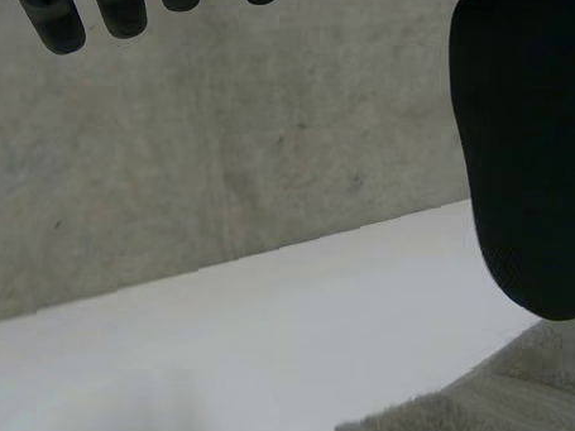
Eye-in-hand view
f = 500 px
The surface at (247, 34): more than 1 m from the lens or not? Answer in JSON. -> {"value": false}
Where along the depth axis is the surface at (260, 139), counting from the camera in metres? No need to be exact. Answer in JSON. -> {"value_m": 0.69}
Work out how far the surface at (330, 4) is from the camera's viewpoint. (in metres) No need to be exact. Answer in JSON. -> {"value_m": 0.70}
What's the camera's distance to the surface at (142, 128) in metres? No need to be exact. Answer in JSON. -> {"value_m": 0.63}
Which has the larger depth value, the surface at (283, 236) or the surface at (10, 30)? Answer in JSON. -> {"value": "surface at (283, 236)"}
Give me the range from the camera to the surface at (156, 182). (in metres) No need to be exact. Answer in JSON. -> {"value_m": 0.64}
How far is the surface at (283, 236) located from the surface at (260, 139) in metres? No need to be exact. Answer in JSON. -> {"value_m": 0.15}
